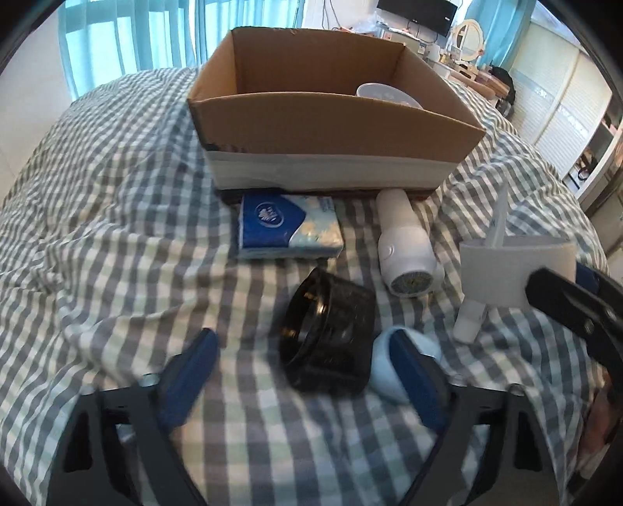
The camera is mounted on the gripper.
What's the camera depth reading for point (275, 118)? Measure in m. Format: JSON
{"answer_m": 0.119}
Which has the larger depth value, point (223, 70) or point (379, 373)? Format: JSON
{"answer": "point (223, 70)"}
Is point (187, 300) or point (308, 221) the nearer one? Format: JSON
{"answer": "point (187, 300)"}
Depth reading at point (306, 142)? Measure in m. Format: JSON
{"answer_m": 0.139}
